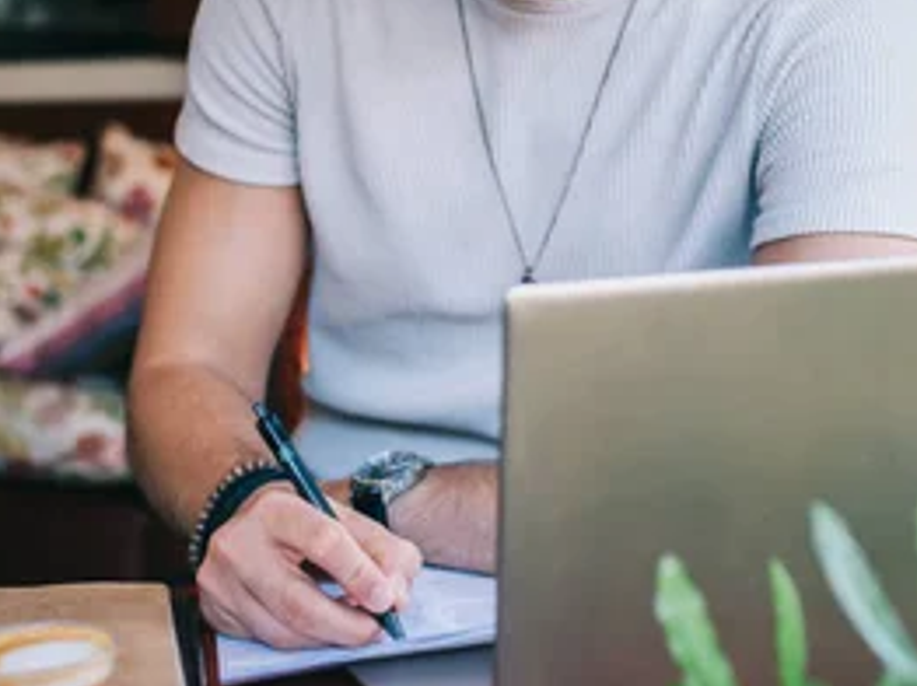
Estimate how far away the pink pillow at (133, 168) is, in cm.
418.8
